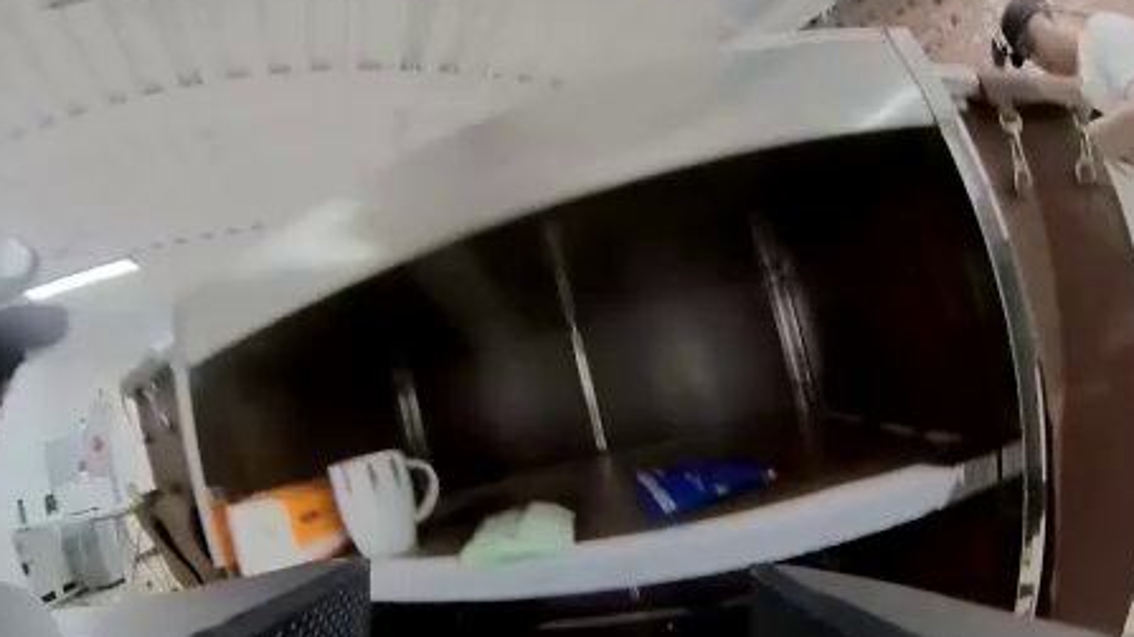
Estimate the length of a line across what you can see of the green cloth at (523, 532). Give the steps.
Physical span: about 9.5 cm
Endpoints: (465, 544), (575, 522)
Span in pixels = sqrt((575 - 465)^2 + (544 - 522)^2) = 112 px
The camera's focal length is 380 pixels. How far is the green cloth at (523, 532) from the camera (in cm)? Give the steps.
Depth = focal length * physical span / span in pixels = 380 * 9.5 / 112 = 32.2 cm
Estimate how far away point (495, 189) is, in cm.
22.7
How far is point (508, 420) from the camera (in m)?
0.711
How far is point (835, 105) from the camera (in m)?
0.183
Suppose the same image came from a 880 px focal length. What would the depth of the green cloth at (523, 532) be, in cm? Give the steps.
Depth = focal length * physical span / span in pixels = 880 * 9.5 / 112 = 74.6 cm
